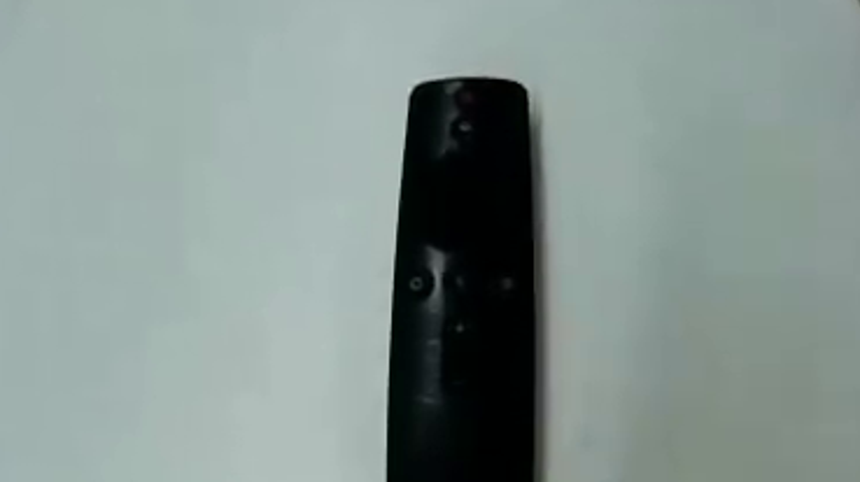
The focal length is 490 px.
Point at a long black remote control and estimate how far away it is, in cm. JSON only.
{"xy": [462, 359], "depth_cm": 11.3}
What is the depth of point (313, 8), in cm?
17.6
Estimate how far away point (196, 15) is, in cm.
18.2
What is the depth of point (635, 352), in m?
0.134
